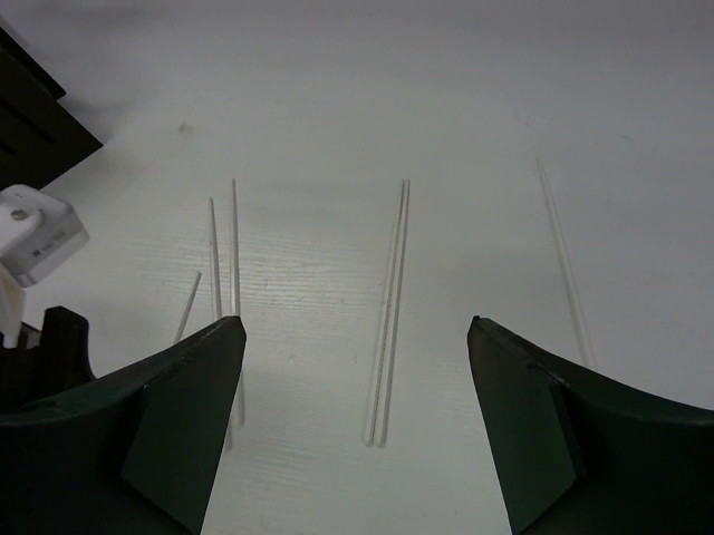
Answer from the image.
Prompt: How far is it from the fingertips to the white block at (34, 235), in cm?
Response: Estimated at 16.1 cm.

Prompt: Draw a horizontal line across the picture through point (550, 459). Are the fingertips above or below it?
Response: In the picture, the fingertips are above point (550, 459).

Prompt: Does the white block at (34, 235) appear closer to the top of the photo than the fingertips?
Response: Yes.

